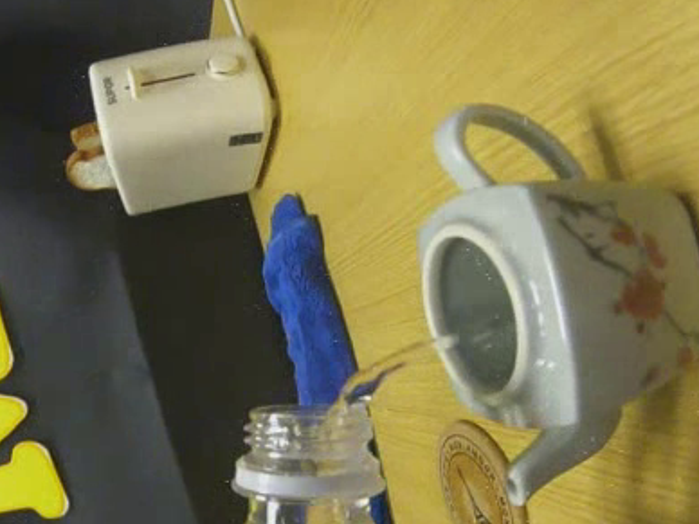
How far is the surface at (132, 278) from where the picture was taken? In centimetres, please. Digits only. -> 60.0
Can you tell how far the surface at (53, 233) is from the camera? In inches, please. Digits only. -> 23.1
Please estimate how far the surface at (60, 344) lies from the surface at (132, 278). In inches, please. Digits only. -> 4.6
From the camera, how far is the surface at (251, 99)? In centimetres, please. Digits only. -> 45.8
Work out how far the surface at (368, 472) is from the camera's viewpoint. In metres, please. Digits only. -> 0.107
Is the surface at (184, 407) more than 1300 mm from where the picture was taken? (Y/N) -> N
